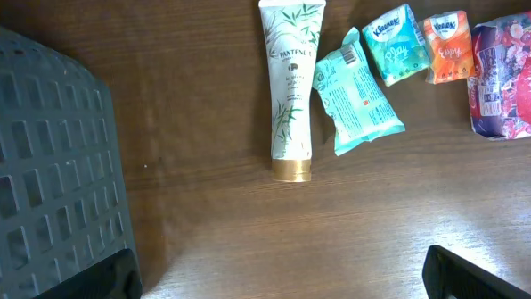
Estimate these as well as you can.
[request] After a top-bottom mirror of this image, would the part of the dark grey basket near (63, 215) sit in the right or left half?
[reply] left
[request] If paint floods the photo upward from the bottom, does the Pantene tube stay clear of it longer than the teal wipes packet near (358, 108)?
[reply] yes
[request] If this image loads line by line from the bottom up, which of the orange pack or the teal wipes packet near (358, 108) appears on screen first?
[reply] the teal wipes packet
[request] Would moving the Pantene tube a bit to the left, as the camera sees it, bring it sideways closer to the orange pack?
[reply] no
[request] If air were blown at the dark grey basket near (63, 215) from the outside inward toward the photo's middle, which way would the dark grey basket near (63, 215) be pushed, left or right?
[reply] right
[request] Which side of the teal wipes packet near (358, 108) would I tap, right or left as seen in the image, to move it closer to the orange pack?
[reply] left
